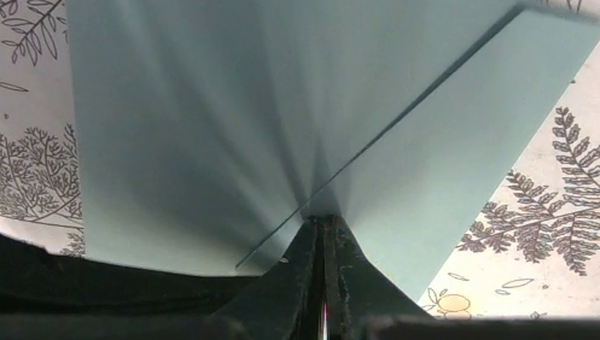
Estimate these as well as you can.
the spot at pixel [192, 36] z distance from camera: 11.8 cm
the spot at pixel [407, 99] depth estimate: 11.9 cm
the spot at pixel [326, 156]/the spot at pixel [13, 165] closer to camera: The spot at pixel [326, 156]
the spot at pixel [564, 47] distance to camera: 10.5 cm
